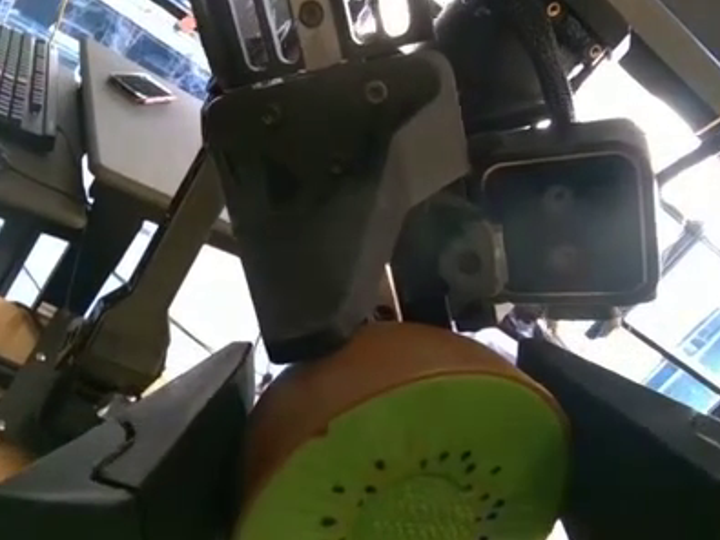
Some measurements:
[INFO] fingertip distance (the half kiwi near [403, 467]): 3 cm
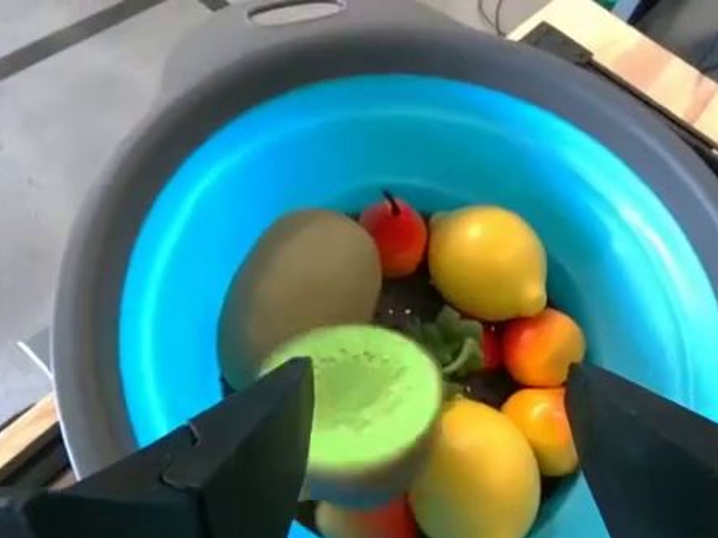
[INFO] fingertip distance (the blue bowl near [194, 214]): 10 cm
